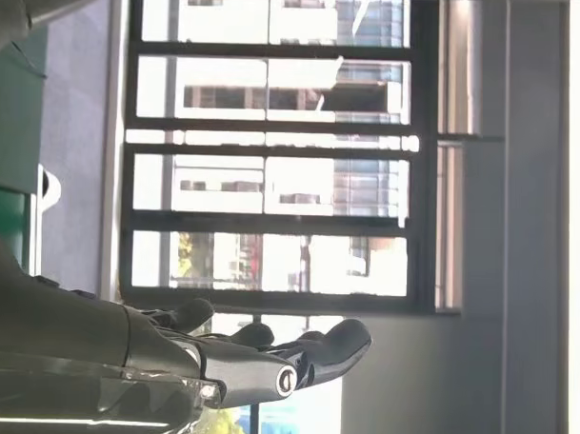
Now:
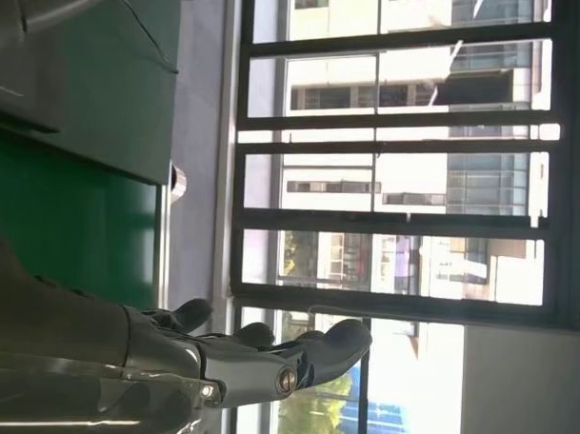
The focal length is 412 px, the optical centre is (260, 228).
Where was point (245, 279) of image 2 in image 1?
[135, 282]
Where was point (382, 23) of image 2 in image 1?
[271, 29]
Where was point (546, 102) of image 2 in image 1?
[407, 117]
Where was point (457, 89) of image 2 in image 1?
[342, 98]
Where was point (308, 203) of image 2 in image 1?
[201, 203]
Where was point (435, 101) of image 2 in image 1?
[322, 107]
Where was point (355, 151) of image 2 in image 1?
[246, 154]
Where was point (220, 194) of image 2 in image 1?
[107, 194]
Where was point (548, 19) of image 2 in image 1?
[407, 45]
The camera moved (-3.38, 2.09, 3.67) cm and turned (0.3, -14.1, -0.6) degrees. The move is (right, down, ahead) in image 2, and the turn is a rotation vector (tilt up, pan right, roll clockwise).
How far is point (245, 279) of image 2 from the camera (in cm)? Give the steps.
Match in image 1: (135, 282)
Lens distortion: small
Without the rotation = (135, 282) rotated by (-0.3, 14.1, 0.6) degrees = (239, 281)
Disparity in x = 239 − 245 = -6 px, too small to triangulate
Estimated depth ≈ 300.2 cm
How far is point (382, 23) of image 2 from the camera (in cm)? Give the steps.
Match in image 1: (271, 29)
Lens distortion: small
Without the rotation = (271, 29) rotated by (-0.3, 14.1, 0.6) degrees = (377, 25)
Disparity in x = 377 − 382 = -5 px, too small to triangulate
Estimated depth ≈ 274.8 cm
